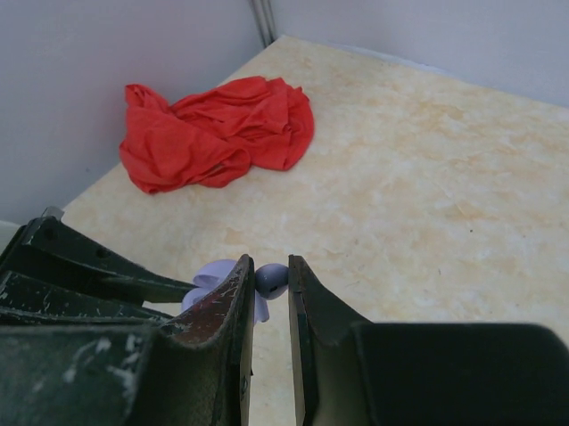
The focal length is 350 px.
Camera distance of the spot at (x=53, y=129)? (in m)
Around 0.608 m.
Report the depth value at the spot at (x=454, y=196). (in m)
It's about 0.468 m away.
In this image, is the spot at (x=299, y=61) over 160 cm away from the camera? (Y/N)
N.
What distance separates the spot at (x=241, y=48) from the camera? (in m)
It's about 0.817 m away.
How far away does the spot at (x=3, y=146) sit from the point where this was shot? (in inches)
Depth: 22.3 in.
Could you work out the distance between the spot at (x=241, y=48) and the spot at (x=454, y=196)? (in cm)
Straight line: 60.2 cm.
